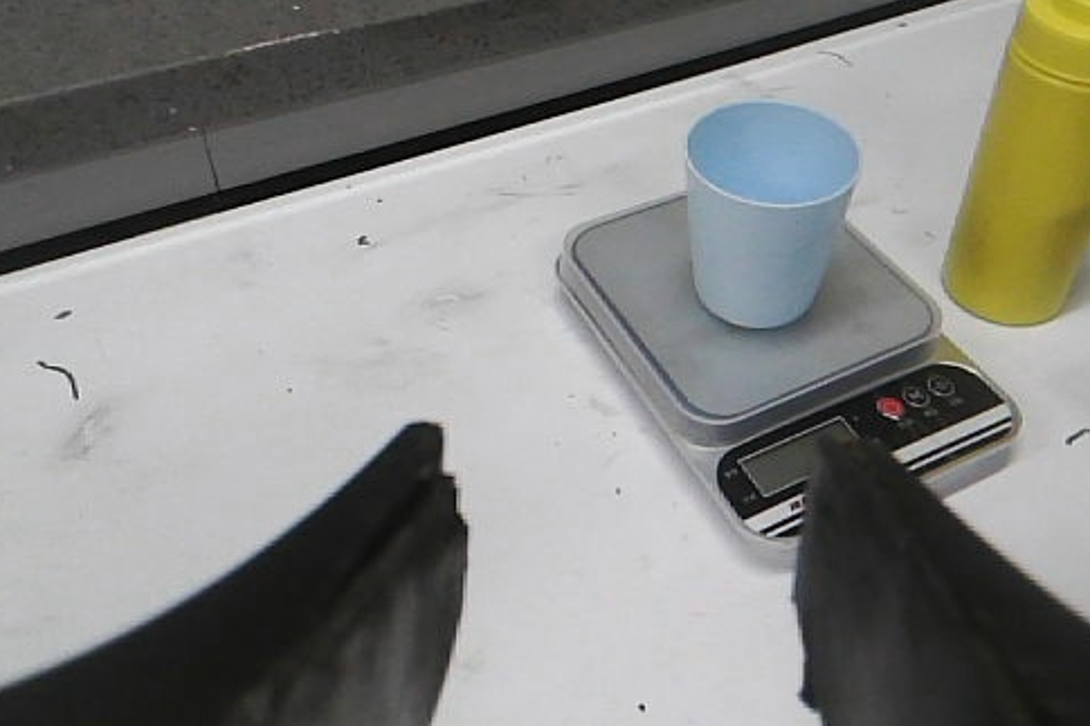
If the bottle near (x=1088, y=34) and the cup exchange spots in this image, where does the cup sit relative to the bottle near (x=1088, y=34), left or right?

right

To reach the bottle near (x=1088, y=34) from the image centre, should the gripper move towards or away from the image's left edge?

away from

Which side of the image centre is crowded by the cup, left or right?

right

